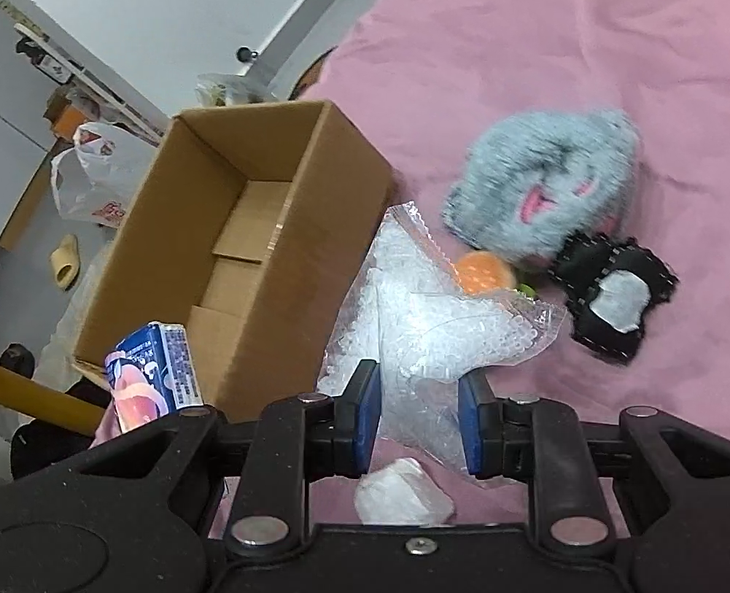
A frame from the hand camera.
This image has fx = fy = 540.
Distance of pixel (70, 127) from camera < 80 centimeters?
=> no
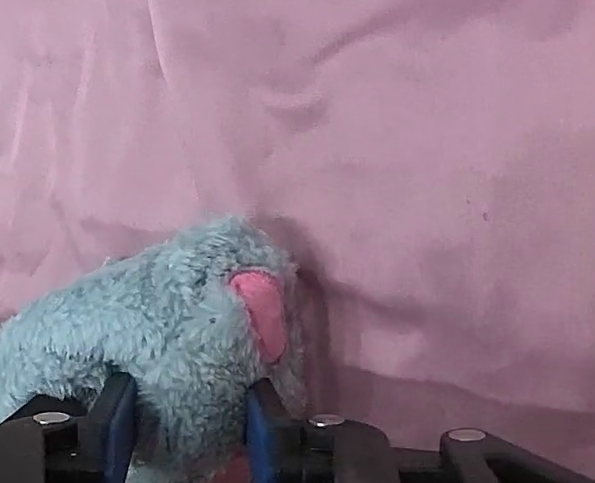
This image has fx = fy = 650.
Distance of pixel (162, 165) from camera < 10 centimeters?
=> no
